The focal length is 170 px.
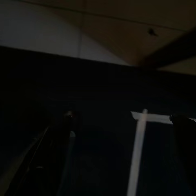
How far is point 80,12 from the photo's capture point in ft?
2.18

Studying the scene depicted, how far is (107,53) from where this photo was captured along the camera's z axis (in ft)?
2.20

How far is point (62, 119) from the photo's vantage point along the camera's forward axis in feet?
0.31

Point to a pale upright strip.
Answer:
(137,150)

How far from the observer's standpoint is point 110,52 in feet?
2.21

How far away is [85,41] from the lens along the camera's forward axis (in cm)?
66.0

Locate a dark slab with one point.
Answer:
(95,85)

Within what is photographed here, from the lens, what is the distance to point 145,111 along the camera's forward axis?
2.093 ft

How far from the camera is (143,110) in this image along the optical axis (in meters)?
0.64

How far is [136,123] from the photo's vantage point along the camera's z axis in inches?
24.97
